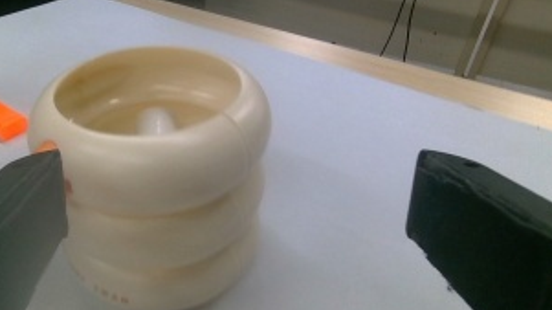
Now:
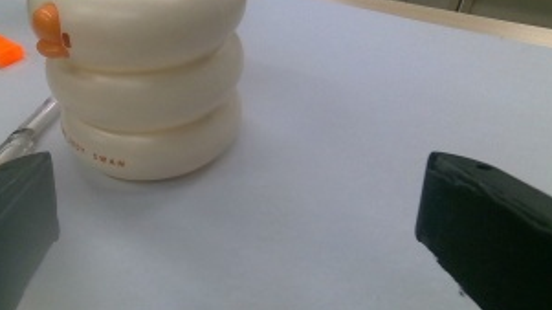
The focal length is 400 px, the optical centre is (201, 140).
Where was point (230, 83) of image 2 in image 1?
[250, 212]
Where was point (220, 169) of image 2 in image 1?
[235, 297]
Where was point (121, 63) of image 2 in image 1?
[129, 209]
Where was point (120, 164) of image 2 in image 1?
[123, 300]
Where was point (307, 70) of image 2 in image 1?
[329, 161]
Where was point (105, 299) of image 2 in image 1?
out of view
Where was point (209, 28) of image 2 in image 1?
[231, 169]
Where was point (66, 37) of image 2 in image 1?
[68, 181]
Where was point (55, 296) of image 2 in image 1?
out of view
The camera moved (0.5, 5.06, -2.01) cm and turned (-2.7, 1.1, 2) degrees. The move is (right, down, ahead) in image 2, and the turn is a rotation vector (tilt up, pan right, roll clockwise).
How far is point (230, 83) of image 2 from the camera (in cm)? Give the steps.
Same point in image 1: (250, 212)
Lens distortion: small
Corrected for the turn = (250, 212) rotated by (2.7, -1.1, -2) degrees = (244, 191)
Shift in y = 191 - 83 = 108 px
Pixels from centre = 191 - 140 = 51 px
Depth = (focal length · move down - pixels from centre · move ahead) / shift = (400 · 5.06 - 51 · (-2.01)) / 108 = (2024 - (-102.51)) / 108 = 2126.51 / 108 = 19.7 cm
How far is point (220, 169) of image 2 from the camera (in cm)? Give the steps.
Same point in image 1: (235, 297)
Lens distortion: small
Corrected for the turn = (235, 297) rotated by (2.7, -1.1, -2) degrees = (232, 274)
Shift in y = 274 - 169 = 105 px
Pixels from centre = 274 - 140 = 134 px
Depth = (focal length · move down - pixels from centre · move ahead) / shift = (400 · 5.06 - 134 · (-2.01)) / 105 = (2024 - (-269.34)) / 105 = 2293.34 / 105 = 21.8 cm
